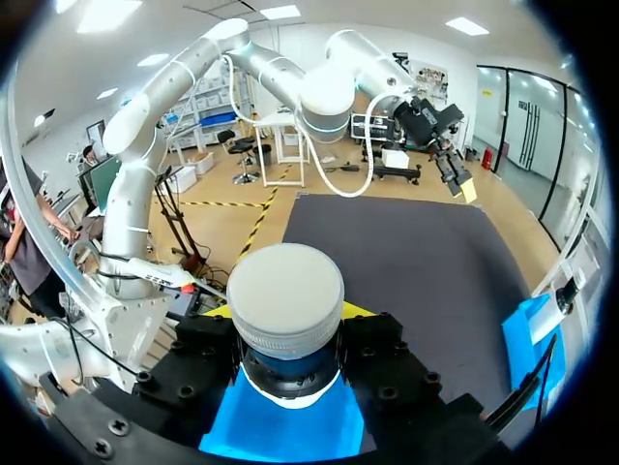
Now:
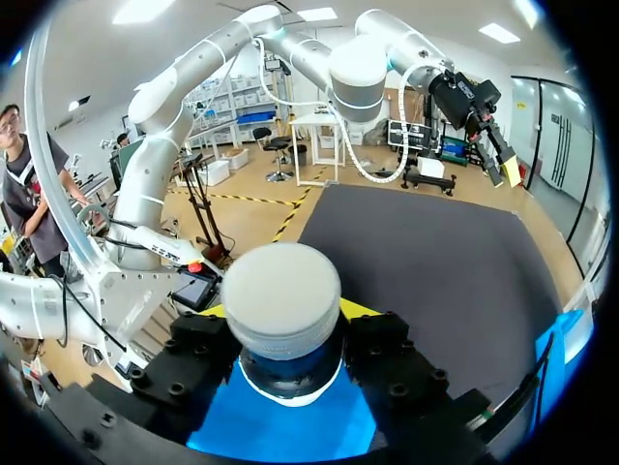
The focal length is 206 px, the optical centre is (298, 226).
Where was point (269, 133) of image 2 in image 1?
[233, 135]
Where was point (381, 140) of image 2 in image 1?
[344, 134]
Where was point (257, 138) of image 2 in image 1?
[222, 141]
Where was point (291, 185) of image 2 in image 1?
[258, 186]
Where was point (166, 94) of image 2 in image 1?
[140, 122]
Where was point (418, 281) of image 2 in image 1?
[387, 282]
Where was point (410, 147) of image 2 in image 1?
[374, 139]
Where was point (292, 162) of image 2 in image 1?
[257, 162]
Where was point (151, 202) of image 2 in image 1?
[137, 233]
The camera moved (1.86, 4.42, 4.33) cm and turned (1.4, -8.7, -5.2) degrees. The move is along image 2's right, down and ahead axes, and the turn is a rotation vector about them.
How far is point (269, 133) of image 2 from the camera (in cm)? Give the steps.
Same point in image 1: (233, 135)
Lens distortion: too large to triangulate
Estimated depth ≈ 235.0 cm
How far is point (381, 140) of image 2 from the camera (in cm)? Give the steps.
Same point in image 1: (344, 134)
Lens distortion: too large to triangulate
Estimated depth ≈ 335.7 cm
